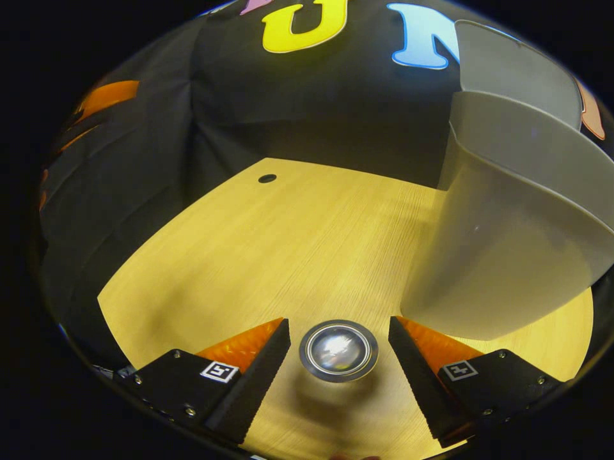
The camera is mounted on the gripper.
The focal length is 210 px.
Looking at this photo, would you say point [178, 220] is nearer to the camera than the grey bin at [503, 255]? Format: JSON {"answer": false}
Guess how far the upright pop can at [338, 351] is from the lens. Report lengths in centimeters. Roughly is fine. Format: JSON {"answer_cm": 12}
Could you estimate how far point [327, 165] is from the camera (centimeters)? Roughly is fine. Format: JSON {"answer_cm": 58}
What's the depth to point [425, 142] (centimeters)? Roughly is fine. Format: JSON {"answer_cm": 36}
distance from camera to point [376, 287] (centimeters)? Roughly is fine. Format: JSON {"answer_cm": 27}
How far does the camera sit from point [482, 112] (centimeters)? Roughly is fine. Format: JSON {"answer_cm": 6}
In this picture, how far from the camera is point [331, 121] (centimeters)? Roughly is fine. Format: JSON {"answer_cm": 45}
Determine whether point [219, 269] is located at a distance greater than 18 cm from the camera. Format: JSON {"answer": true}
